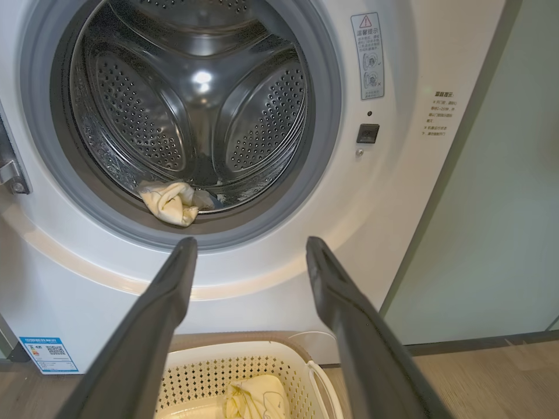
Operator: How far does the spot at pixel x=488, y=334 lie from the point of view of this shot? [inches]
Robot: 23.8in.
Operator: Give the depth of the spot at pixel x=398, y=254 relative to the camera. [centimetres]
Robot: Its depth is about 42.0cm.
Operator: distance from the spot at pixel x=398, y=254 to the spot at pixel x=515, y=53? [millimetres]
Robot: My estimate is 263mm.
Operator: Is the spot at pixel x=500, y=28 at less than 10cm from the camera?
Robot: No
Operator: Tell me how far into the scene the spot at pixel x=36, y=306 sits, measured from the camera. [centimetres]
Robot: About 38.3cm.
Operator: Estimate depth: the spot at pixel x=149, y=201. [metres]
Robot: It's roughly 0.404m from the lens.
